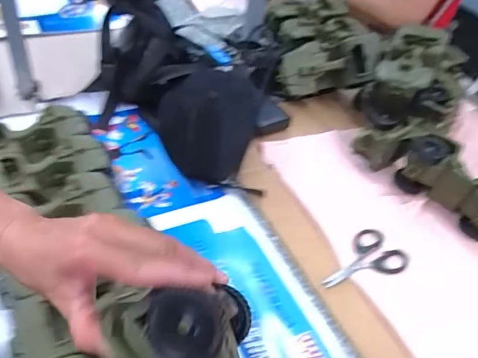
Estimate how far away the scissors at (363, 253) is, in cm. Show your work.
Opposite edges: (322, 281), (408, 263)
True span parallel to the image plane: about 11.7 cm
Apparent span = sqrt((408 - 322)^2 + (281 - 263)^2) = 88 px
Focal length: about 460 px
Depth = focal length * true span / apparent span = 460 * 11.7 / 88 = 61.2 cm
